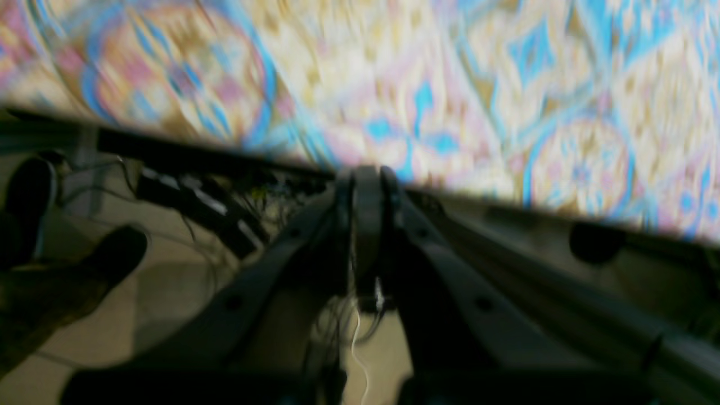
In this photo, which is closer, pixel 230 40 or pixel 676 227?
pixel 230 40

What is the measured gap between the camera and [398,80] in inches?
6.73

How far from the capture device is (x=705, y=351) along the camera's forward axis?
0.23 meters

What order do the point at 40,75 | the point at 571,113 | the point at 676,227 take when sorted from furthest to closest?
the point at 676,227, the point at 571,113, the point at 40,75

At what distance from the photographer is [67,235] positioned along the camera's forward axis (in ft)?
2.65

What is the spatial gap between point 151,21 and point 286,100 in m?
0.07

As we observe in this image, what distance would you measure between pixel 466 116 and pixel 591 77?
0.09 meters

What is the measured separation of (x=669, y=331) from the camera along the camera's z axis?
24.3 centimetres

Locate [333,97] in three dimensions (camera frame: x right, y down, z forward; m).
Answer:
(-0.017, -0.059, 0.166)

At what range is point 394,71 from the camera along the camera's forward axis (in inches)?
6.68

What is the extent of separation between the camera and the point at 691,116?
217mm

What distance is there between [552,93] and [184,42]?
211mm

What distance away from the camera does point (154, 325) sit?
88.6 centimetres

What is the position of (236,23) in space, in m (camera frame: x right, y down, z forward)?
(-0.064, -0.091, 0.152)

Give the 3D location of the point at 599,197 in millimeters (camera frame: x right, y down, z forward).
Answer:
(164, -6, 213)

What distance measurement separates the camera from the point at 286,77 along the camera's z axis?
0.524ft

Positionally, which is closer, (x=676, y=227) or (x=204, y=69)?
(x=204, y=69)

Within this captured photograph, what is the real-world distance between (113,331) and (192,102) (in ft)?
3.41

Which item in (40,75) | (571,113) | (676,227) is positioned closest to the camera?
(40,75)

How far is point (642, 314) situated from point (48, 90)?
1.459 ft

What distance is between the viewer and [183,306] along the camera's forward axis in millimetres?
893

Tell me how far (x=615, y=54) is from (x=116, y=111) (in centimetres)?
29.3

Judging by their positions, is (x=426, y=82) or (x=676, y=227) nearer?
(x=426, y=82)
